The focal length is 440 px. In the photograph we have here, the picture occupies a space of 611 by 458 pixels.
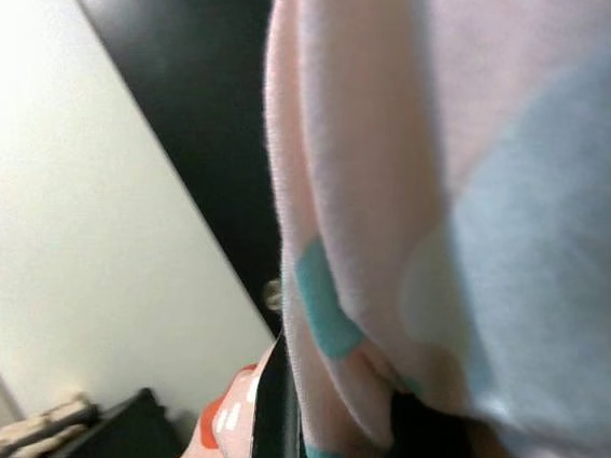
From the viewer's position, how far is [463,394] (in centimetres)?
6.1

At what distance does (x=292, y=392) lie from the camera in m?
0.067

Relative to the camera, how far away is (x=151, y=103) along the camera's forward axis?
836 millimetres

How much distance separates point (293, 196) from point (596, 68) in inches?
1.53

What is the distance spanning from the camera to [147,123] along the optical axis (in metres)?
0.864

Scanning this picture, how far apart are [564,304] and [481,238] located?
1.3 cm

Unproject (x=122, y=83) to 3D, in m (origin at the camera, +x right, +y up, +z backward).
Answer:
(-0.362, 0.288, -0.860)

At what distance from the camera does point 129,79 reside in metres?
0.836

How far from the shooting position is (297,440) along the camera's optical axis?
6.3cm

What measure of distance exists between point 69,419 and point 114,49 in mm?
777

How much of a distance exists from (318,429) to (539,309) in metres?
0.034

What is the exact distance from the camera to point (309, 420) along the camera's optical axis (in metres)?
0.061

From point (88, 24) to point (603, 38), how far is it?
100.5 cm

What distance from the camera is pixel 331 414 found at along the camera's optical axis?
0.060 metres

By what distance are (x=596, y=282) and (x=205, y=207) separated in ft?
2.778

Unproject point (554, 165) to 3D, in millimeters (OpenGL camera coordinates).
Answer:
(30, 8, -53)

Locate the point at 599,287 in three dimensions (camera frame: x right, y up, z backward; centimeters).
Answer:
(3.6, -0.7, -5.4)

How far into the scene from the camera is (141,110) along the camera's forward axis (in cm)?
85.0
